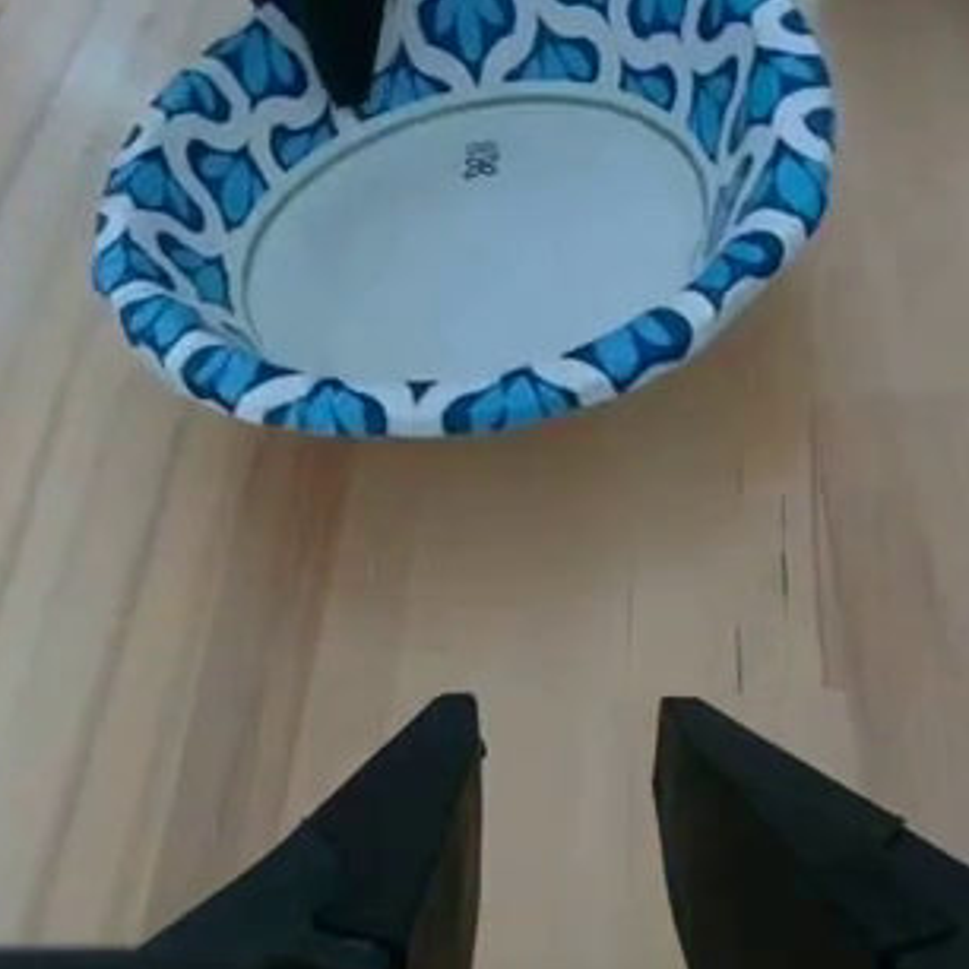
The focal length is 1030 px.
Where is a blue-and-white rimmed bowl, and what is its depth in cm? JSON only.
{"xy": [422, 267], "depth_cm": 27.7}
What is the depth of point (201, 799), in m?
0.217
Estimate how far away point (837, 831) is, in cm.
7.5
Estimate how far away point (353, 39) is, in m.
0.287
